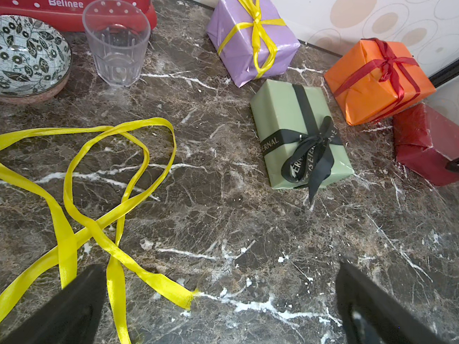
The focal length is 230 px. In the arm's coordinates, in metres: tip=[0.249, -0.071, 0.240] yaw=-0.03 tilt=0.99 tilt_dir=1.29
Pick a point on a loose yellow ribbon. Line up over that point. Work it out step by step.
Loose yellow ribbon: pixel (68, 188)
Spot straight below the gripper: (153, 276)
Offset right in the image ≈ -0.115 m
Offset up in the image ≈ 0.091 m
Image right, in the arm's axes = (cos(yaw), sin(yaw)) = (cos(-0.03), sin(-0.03)) = (1.000, -0.030)
Image up, in the arm's axes = (-sin(yaw), cos(yaw)) = (0.030, 1.000)
Move = offset right × image right + offset up × image up = -0.115 × (1.000, -0.030) + 0.091 × (0.030, 1.000) = (-0.112, 0.094) m
New position = tip + move = (0.249, -0.071) + (-0.112, 0.094) = (0.137, 0.023) m
Distance to move = √((-0.112)² + 0.094²) = 0.146 m
Already lined up (within 0.02 m)? 0.146 ≥ 0.02, so no
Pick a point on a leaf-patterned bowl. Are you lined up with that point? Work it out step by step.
Leaf-patterned bowl: pixel (9, 54)
Spot straight below the gripper: (153, 276)
Offset right in the image ≈ -0.225 m
Offset up in the image ≈ 0.248 m
Image right, in the arm's axes = (cos(yaw), sin(yaw)) = (cos(-0.03), sin(-0.03)) = (1.000, -0.030)
Image up, in the arm's axes = (-sin(yaw), cos(yaw)) = (0.030, 1.000)
Move = offset right × image right + offset up × image up = -0.225 × (1.000, -0.030) + 0.248 × (0.030, 1.000) = (-0.218, 0.255) m
New position = tip + move = (0.249, -0.071) + (-0.218, 0.255) = (0.031, 0.184) m
Distance to move = √((-0.218)² + 0.255²) = 0.335 m
Lined up (within 0.02 m)? 0.335 ≥ 0.02, so no
